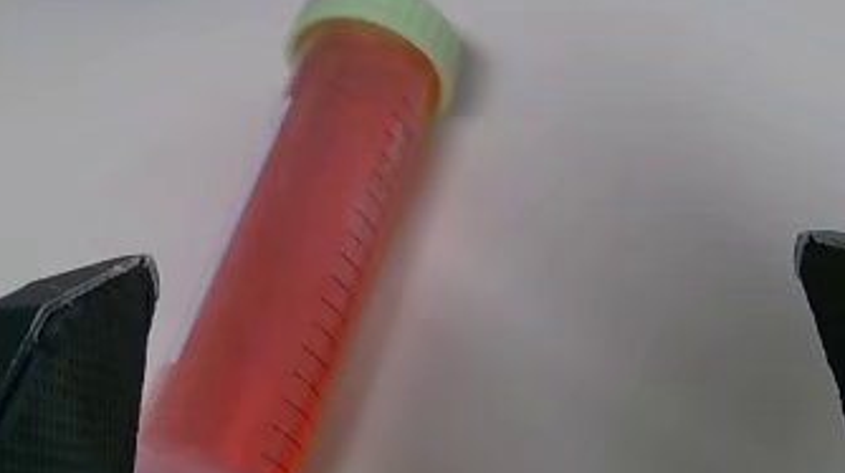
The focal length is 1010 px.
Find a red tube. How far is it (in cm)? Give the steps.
Location: (317, 304)
Opposite edges: (219, 262), (364, 316)
Size in pixels = √((364 - 219)² + (316 - 262)²) = 155 px
Actual size ≈ 2.6 cm
Distance = focal length · actual size / size in pixels = 1010 · 2.6 / 155 = 16.9 cm
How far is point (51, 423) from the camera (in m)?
0.074
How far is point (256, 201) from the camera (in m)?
0.176
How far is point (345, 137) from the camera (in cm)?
17.9
